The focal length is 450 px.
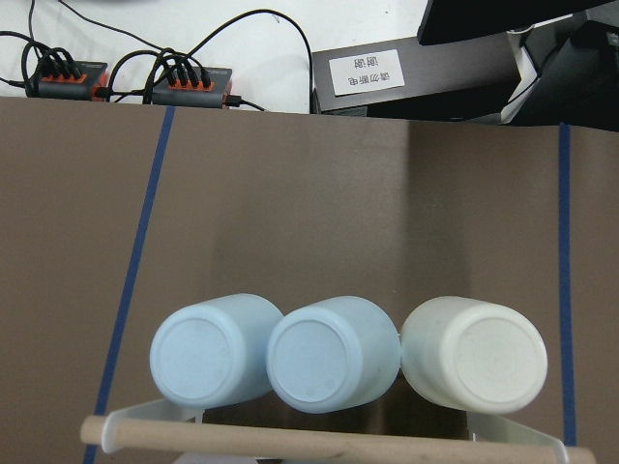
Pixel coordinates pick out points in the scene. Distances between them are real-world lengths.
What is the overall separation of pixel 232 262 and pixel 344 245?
0.108m

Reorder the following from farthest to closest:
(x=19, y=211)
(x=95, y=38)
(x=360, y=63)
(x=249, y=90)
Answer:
1. (x=95, y=38)
2. (x=249, y=90)
3. (x=360, y=63)
4. (x=19, y=211)

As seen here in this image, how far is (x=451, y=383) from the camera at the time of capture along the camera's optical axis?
0.239m

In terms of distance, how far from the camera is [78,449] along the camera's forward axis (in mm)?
388

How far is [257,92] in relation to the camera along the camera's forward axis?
0.597 m

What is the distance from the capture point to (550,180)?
1.398 feet

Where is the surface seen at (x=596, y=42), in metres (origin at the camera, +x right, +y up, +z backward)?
(0.337, 0.223, -0.525)

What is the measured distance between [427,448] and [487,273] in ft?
0.754

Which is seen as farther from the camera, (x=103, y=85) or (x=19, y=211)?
(x=103, y=85)

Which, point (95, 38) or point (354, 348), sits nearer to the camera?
point (354, 348)

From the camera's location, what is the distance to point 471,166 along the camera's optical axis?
0.435m

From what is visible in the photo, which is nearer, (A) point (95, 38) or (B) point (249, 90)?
(B) point (249, 90)

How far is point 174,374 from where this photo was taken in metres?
0.249

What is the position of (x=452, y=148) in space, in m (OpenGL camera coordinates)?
(0.140, 0.081, -0.442)

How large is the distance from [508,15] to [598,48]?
187 mm

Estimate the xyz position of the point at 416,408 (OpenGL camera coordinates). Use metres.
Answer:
(0.089, -0.151, -0.379)

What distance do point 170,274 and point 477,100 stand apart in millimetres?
392

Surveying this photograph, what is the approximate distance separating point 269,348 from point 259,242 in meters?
0.185

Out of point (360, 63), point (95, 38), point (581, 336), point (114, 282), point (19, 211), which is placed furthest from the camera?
point (95, 38)

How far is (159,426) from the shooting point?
226 mm

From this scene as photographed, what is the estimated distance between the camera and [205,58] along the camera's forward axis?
24.33 inches

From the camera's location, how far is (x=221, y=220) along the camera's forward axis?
0.438 metres

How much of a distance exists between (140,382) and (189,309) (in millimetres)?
189
